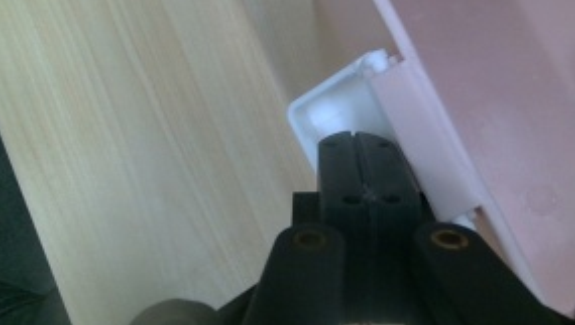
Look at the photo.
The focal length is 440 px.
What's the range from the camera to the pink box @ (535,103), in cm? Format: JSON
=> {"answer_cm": 19.6}
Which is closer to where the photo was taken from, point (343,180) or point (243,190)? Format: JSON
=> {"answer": "point (343,180)"}
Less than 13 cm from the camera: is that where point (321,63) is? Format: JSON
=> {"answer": false}
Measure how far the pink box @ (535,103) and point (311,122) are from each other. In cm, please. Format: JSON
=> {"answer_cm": 12.7}
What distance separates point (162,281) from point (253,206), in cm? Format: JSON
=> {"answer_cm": 5.9}
